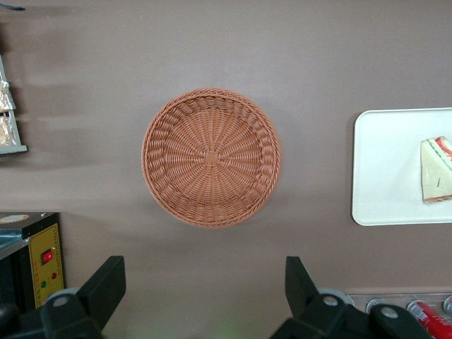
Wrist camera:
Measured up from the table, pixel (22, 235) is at 0.114 m.
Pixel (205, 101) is 0.025 m above the table.
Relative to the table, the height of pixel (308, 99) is 0.000 m.
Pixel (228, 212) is 0.029 m above the table.
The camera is 0.621 m above the table.
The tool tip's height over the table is 0.467 m.
